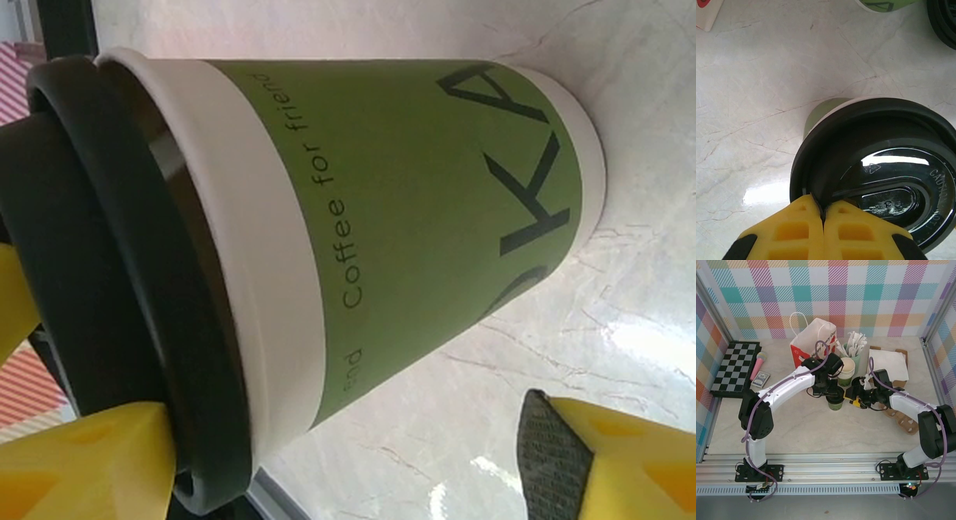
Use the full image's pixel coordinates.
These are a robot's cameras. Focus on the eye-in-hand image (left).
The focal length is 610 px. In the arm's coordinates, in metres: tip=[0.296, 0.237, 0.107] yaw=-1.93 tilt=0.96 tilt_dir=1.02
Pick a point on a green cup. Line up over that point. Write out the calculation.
Green cup: at (408, 215)
Going straight down, the gripper lands at: (678, 272)
Gap right in the picture ~ -0.015 m
Gap up in the picture ~ 0.026 m
Picture right, in the arm's axes = (cos(yaw), sin(yaw)) = (cos(-1.93), sin(-1.93)) = (-0.352, -0.936)
Picture up, in the arm's axes = (-sin(yaw), cos(yaw)) = (0.936, -0.352)
Move = gap right * picture right + gap up * picture up = -0.015 * (-0.352, -0.936) + 0.026 * (0.936, -0.352) = (0.030, 0.005) m
Goal = tip + move = (0.296, 0.237) + (0.030, 0.005) = (0.326, 0.242) m
Distance to move = sqrt(0.030**2 + 0.005**2) = 0.030 m
Lined up already (within 0.02 m)? 0.030 >= 0.02, so no
